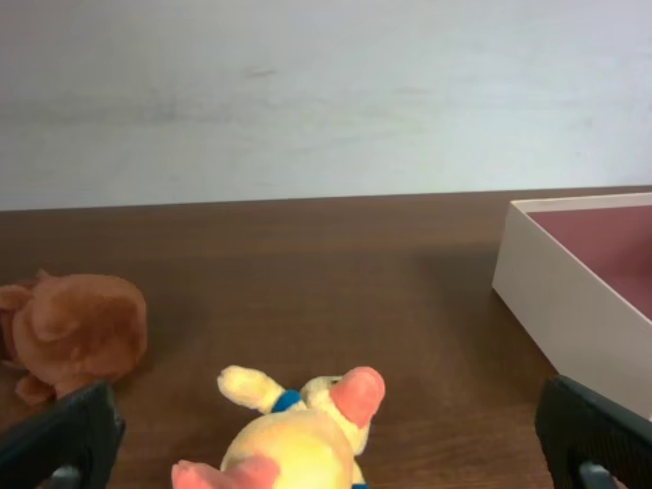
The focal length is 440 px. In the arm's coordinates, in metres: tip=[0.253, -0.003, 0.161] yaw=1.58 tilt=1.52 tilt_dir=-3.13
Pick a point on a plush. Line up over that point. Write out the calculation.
Plush: pixel (294, 450)
Where the gripper would land: below the image
Gap right in the image ≈ -0.017 m
Gap up in the image ≈ 0.065 m
Image right, in the arm's axes = (cos(yaw), sin(yaw)) = (cos(1.58), sin(1.58)) = (-0.009, 1.000)
Image up, in the arm's axes = (-sin(yaw), cos(yaw)) = (-1.000, -0.009)
Move = gap right × image right + gap up × image up = -0.017 × (-0.009, 1.000) + 0.065 × (-1.000, -0.009) = (-0.065, -0.018) m
New position = tip + move = (0.253, -0.003) + (-0.065, -0.018) = (0.188, -0.021) m
Distance to move = √((-0.065)² + (-0.018)²) = 0.067 m
Lined up before the move (within 0.02 m)? 0.067 ≥ 0.02, so no
